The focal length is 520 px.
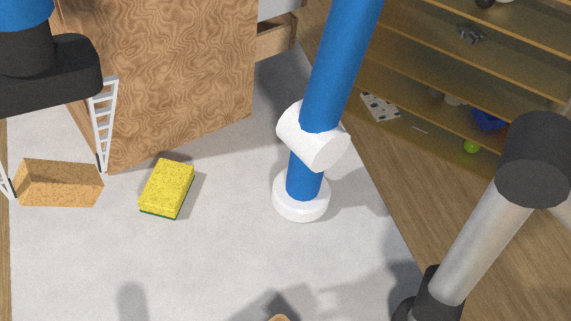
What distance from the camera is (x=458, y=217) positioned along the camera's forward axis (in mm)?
2019

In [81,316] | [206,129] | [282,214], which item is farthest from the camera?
[206,129]

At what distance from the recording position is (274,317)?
0.706 meters

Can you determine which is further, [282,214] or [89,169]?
[282,214]

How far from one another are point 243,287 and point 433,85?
56.36 inches

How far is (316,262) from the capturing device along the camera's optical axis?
817 mm

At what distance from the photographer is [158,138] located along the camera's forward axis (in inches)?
34.98

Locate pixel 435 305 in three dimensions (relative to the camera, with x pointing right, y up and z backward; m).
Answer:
(0.183, -0.178, -0.639)

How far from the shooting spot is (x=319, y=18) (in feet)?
8.957

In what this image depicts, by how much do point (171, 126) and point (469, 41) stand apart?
135.6cm

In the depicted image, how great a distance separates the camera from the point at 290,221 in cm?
85.9

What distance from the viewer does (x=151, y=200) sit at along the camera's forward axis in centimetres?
82.4

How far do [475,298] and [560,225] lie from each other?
525mm

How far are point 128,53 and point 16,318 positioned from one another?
39.8 cm

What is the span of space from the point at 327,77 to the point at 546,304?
5.166 feet

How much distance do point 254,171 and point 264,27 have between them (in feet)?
0.930

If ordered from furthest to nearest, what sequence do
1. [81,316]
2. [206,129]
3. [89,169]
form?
[206,129] > [81,316] > [89,169]

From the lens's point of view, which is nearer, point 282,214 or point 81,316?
point 81,316

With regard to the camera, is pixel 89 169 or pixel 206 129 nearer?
pixel 89 169

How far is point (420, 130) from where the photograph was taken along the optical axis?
2.271 metres

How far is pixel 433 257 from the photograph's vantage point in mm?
1899

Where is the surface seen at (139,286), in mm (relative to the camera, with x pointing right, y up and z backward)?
(-214, -185, -765)

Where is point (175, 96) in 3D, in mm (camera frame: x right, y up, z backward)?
(-177, 103, -841)
